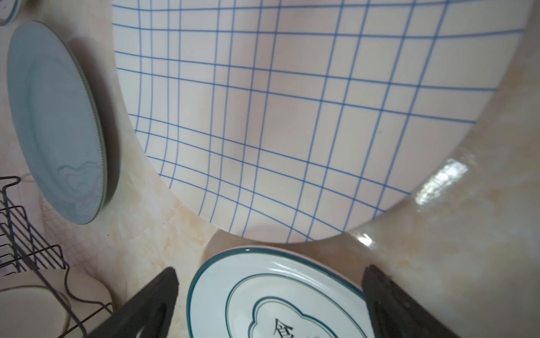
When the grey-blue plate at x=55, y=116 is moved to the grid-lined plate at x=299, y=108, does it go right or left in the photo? right
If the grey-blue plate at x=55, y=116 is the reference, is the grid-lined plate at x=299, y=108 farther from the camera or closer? closer
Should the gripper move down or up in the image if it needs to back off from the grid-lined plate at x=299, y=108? down
